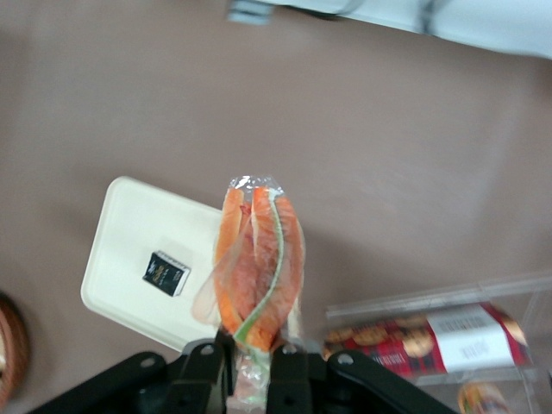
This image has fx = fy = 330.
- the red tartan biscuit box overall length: 0.239 meters
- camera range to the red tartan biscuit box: 0.391 meters
